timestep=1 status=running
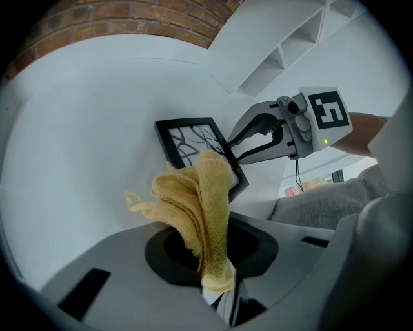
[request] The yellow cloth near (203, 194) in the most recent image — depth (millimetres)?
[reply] 69 mm or so.
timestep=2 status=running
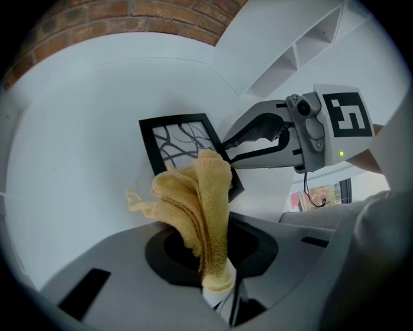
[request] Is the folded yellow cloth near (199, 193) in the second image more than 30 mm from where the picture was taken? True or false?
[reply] True.
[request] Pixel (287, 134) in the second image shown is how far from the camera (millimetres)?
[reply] About 102 mm.
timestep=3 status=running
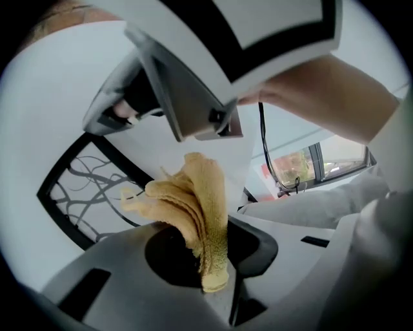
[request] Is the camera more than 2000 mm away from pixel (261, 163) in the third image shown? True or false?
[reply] False.
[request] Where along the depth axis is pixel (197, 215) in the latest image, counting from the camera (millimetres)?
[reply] That's 73 mm.
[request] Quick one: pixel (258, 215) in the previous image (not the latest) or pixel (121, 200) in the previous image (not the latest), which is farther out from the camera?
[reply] pixel (258, 215) in the previous image (not the latest)
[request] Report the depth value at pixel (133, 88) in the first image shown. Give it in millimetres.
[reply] About 130 mm from the camera.
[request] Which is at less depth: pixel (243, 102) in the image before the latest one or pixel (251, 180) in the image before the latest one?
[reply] Pixel (251, 180) in the image before the latest one is closer to the camera.
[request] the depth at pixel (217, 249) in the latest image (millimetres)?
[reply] Pixel (217, 249) in the latest image sits about 68 mm away.
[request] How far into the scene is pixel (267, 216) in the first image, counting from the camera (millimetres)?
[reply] That's 190 mm.
